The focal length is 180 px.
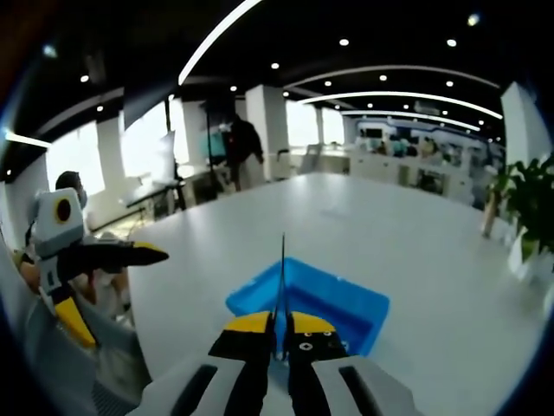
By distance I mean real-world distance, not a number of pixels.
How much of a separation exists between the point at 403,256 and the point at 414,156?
15.451 feet

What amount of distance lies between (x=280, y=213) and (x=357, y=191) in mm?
395

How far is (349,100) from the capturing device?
14.074 feet

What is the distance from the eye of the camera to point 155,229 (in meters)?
0.546

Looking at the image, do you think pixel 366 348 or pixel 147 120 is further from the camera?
pixel 147 120

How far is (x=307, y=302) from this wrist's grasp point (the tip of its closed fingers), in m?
0.140

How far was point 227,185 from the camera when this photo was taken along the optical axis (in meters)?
2.332

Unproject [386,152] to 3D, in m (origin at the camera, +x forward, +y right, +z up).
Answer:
(3.981, 2.831, 1.853)

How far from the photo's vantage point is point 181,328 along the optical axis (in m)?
0.209

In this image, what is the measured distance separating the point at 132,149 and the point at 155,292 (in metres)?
3.934

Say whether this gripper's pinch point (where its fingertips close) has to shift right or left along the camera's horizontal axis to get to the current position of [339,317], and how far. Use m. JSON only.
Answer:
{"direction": "right", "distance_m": 0.079}

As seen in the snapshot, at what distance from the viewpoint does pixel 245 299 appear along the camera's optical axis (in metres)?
0.223

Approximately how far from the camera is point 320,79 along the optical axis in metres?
3.129

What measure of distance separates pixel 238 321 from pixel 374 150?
5.217m

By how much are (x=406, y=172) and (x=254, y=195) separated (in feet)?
8.875

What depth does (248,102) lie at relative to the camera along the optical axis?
346.3cm

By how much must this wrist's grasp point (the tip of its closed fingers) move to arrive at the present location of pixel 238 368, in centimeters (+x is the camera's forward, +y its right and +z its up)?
(-7.8, -1.8, 1.1)

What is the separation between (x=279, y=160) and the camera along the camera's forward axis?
3.363m

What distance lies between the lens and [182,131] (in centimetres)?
321.4

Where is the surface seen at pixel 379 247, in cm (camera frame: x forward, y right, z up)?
(36.3, 22.4, -5.5)

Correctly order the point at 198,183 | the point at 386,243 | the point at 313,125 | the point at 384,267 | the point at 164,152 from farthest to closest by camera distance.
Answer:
the point at 313,125, the point at 198,183, the point at 164,152, the point at 386,243, the point at 384,267

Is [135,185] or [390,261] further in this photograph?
[135,185]

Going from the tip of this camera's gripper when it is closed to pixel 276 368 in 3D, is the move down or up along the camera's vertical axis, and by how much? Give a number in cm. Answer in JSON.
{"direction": "down", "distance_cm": 10.4}

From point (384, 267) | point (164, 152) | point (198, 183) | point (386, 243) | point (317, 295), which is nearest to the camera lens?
point (317, 295)

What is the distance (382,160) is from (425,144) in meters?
2.612

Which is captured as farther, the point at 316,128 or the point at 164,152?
the point at 316,128

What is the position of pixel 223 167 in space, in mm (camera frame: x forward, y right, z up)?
(2126, -677, 676)
